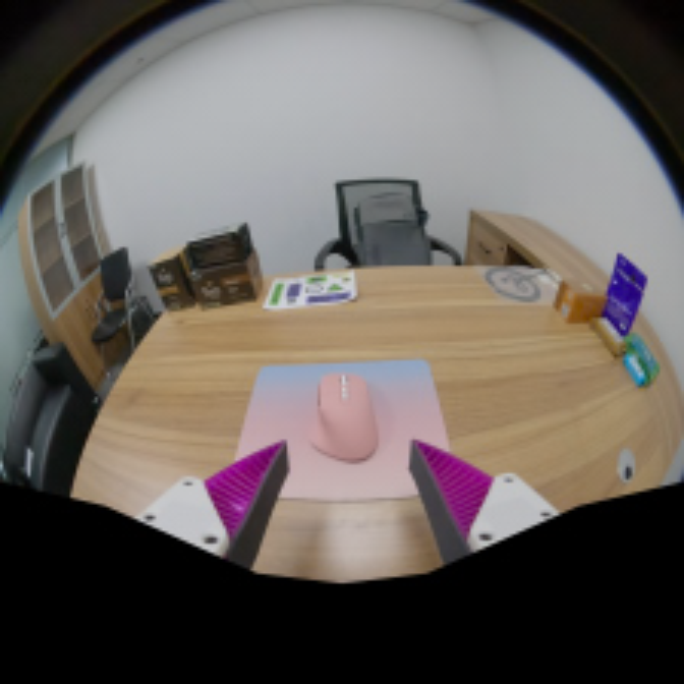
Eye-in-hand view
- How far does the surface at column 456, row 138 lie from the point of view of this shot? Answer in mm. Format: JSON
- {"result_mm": 1197}
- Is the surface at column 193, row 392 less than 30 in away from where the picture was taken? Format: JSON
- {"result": true}
